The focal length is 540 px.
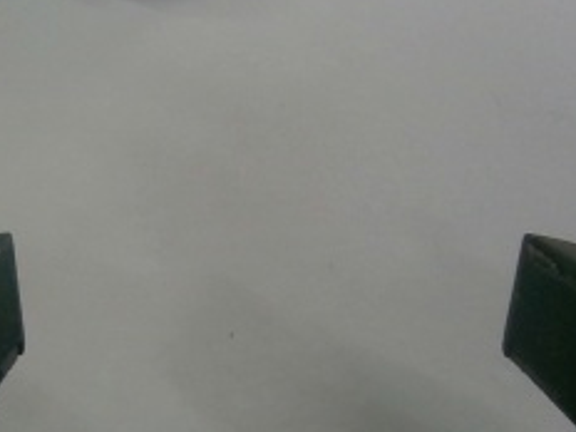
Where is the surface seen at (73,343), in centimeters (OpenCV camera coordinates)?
(-5.4, 3.2, 12.9)

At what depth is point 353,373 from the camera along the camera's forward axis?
0.427ft

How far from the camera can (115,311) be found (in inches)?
5.26

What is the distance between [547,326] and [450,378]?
0.049m

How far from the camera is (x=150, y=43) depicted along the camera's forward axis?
18.6 centimetres

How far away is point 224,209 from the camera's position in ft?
0.498

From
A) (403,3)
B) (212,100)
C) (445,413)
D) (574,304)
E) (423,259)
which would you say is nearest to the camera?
(574,304)

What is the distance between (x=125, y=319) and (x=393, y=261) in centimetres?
7.1

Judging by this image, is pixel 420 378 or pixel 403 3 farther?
pixel 403 3

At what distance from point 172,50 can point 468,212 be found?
10.9 cm

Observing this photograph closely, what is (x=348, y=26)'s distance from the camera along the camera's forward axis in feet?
0.638

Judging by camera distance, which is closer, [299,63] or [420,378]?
[420,378]

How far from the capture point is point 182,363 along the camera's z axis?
5.04 inches

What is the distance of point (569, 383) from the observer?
84mm

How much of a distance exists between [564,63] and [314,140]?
8.9 cm

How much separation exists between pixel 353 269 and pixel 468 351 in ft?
0.108

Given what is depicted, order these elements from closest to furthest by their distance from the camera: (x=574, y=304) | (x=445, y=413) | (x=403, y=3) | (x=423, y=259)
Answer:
1. (x=574, y=304)
2. (x=445, y=413)
3. (x=423, y=259)
4. (x=403, y=3)

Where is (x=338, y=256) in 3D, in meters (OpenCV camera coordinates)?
(0.013, 0.011, 0.146)

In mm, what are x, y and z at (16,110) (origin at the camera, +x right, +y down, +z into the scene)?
(-89, -35, 167)

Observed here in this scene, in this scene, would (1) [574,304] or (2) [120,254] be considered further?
(2) [120,254]

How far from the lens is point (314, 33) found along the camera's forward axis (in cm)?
19.2

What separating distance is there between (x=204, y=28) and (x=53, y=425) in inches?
5.46

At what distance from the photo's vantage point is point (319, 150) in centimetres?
16.4
